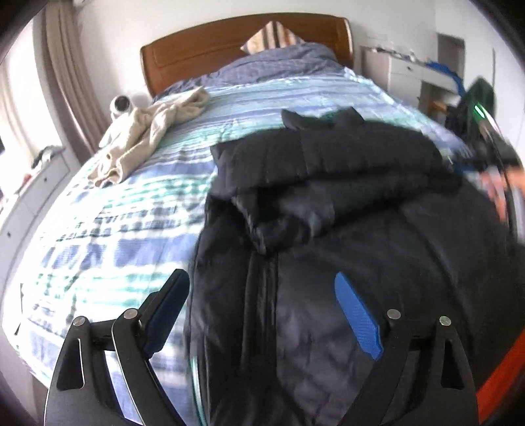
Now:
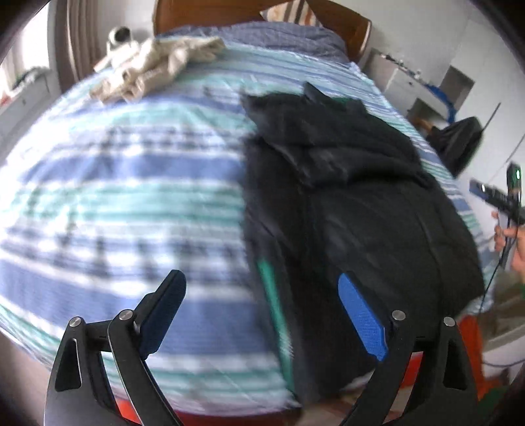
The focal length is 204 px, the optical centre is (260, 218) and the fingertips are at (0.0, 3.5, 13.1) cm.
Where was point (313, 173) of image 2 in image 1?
[268, 233]
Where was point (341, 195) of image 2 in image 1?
[311, 253]
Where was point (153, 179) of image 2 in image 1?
[125, 267]
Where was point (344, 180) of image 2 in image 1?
[312, 232]
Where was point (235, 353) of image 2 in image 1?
out of view
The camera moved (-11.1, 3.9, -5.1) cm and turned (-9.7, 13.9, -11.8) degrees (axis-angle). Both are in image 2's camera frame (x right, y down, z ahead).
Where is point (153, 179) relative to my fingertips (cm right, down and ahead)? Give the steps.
Same point in image 1: (125, 267)
Lens distortion: too large to triangulate
Estimated depth ≈ 24.1 cm
Right of the camera ≈ -14.4 cm
Down from the camera ≈ -5.2 cm
From the fingertips = (right, down, depth) - fingertips = (-14.4, -5.2, 24.1) - (0.0, 3.5, 13.1) = (-14.4, -8.7, 11.0) cm
Would closing now pinch that exact spot? no
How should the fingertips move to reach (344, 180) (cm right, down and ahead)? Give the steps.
Same point in image 1: (312, 232)
Lens distortion: small
With the camera's turn undone = (312, 232) rotated by (9.7, -13.9, 11.8) degrees = (261, 203)
Shift in x = 261 - 344 = -83 px
Pixels from centre = 261 - 260 = 1 px
Depth = (focal length * move right - pixels from centre * move ahead) / shift = (204 * (-11.1) - 1 * (-5.1)) / (-83) = (-2264.4 - (-5.1)) / (-83) = -2259.3 / (-83) = 27.2 cm
Right of the camera ≈ 12.0 cm
Down from the camera ≈ -5.4 cm
From the fingertips = (right, down, depth) - fingertips = (12.0, -5.4, 27.2) - (0.0, 3.5, 13.1) = (12.0, -8.9, 14.1) cm
Would closing now pinch that exact spot? no
